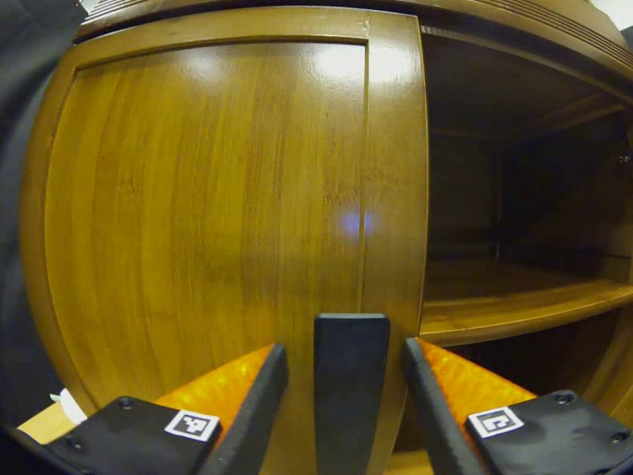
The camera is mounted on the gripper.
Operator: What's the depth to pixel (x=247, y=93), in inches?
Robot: Roughly 5.4 inches.
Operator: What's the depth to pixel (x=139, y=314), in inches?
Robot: Roughly 5.8 inches.
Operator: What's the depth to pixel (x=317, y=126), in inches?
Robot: Roughly 5.4 inches.
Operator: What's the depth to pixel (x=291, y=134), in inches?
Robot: Roughly 5.4 inches.
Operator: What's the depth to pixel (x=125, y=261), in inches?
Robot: Roughly 5.7 inches.
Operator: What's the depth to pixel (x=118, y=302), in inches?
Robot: Roughly 5.8 inches.
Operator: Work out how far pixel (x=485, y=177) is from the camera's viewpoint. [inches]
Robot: 18.8 inches, roughly.
